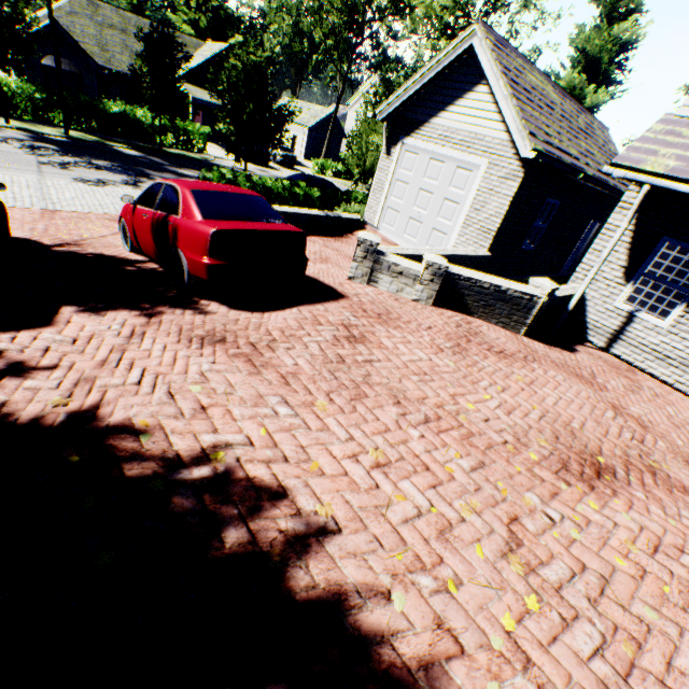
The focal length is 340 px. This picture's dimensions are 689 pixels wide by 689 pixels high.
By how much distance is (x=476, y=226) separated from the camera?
9.98 meters

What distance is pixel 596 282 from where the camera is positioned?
315 inches

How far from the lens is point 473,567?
259 cm

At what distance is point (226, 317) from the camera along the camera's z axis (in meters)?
4.86

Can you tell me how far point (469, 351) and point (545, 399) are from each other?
1.27 m

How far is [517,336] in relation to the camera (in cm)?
700

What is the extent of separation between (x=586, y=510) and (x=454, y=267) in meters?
4.47

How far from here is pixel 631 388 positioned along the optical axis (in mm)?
6641

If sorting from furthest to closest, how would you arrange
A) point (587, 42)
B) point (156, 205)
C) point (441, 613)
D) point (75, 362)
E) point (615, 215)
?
point (587, 42) → point (615, 215) → point (156, 205) → point (75, 362) → point (441, 613)

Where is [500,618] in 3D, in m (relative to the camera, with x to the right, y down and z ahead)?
(1.06, 1.86, 2.34)

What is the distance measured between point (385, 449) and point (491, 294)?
464cm

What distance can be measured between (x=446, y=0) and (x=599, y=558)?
110 ft

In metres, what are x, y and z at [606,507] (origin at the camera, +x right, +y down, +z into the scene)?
(2.67, 1.66, 3.51)

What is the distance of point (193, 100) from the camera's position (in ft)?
92.7

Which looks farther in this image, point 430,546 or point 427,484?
point 427,484

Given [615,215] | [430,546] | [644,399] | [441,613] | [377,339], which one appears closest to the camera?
[441,613]

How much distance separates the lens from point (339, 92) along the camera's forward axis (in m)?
30.8

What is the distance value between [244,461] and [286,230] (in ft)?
12.2

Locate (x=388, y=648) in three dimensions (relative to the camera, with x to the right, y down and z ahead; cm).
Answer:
(26, 181, 204)

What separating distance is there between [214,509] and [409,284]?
17.7 ft

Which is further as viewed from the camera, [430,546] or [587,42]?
[587,42]

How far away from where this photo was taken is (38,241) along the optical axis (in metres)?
7.11

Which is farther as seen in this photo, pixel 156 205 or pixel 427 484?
pixel 156 205
